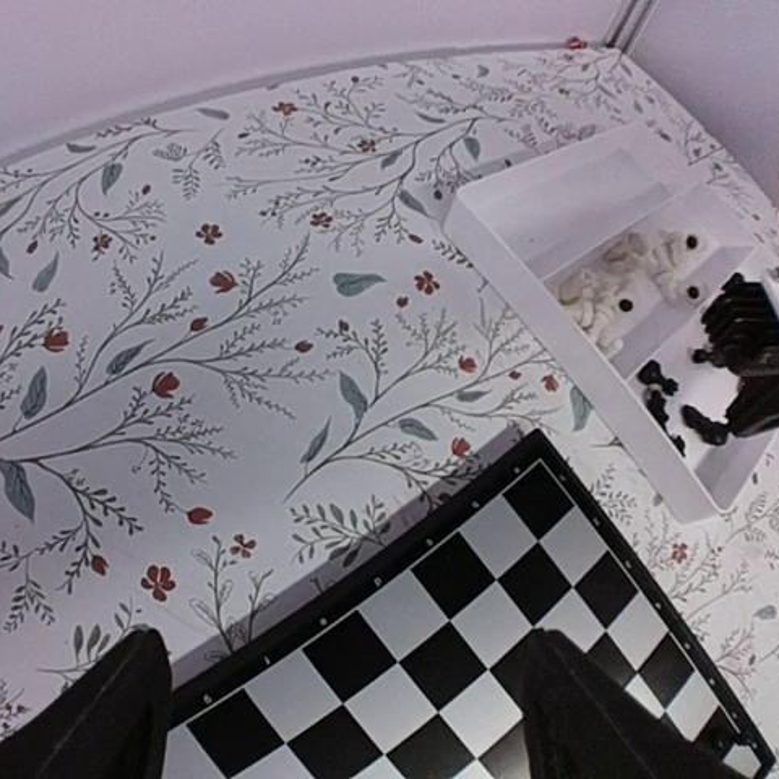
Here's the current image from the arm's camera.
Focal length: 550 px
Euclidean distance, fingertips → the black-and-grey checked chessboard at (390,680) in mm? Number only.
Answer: 157
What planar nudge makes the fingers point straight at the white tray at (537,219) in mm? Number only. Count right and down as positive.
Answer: (143, -31)
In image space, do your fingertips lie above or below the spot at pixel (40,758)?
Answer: above
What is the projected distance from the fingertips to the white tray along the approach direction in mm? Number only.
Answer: 337
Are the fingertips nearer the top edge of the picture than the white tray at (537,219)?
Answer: no
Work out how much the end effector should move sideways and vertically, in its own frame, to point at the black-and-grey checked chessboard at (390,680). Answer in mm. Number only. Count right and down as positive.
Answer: (20, 131)
